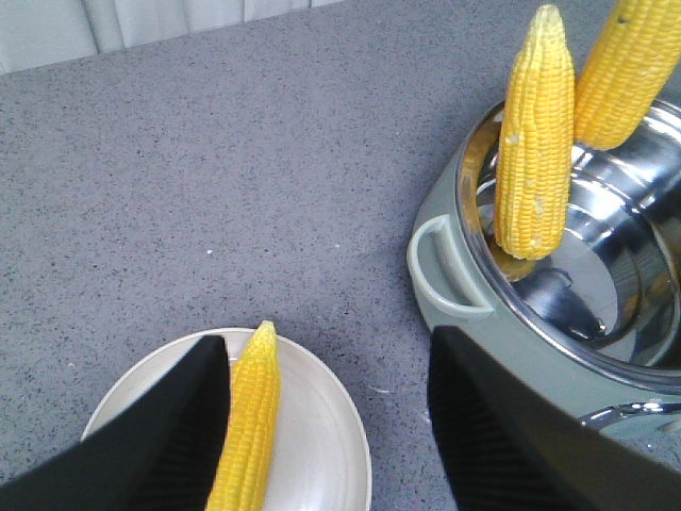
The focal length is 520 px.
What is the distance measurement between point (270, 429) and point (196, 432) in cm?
27.5

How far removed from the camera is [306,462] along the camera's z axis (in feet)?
1.218

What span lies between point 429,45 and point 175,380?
57.9 cm

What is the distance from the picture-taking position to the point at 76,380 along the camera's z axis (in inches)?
15.22

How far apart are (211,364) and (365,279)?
35.7 centimetres

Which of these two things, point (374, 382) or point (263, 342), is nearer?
point (263, 342)

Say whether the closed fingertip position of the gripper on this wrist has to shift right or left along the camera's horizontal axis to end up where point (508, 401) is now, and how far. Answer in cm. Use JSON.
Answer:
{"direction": "right", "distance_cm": 2.9}

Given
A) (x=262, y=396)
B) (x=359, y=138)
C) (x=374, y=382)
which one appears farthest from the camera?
(x=359, y=138)

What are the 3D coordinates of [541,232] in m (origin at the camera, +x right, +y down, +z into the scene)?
(0.157, -0.001, 0.389)

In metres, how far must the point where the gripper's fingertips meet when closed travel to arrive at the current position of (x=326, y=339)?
0.306

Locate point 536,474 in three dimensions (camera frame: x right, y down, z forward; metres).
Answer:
(0.028, 0.032, 0.070)

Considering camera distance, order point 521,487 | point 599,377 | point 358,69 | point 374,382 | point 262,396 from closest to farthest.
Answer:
point 521,487, point 599,377, point 262,396, point 374,382, point 358,69

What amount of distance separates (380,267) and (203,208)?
16.4cm

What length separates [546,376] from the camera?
0.331m

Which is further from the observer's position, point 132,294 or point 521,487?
point 132,294

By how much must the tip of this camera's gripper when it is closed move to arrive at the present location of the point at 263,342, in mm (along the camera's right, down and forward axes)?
(-45, 46, 250)

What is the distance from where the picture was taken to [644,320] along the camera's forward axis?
420 mm

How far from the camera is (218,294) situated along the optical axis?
1.407 feet

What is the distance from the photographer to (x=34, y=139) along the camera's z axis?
47.6 cm

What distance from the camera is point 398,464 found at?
38.3 centimetres

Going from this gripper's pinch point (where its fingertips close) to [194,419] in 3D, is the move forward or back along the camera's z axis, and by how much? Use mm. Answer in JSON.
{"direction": "back", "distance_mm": 34}

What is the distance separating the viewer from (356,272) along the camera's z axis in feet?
1.484

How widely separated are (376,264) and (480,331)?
130 millimetres

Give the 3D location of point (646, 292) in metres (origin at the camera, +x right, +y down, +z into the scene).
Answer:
(0.259, 0.048, 0.432)

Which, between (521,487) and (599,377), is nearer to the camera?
(521,487)

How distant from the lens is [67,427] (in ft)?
1.220

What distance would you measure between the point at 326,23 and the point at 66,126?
0.970 ft
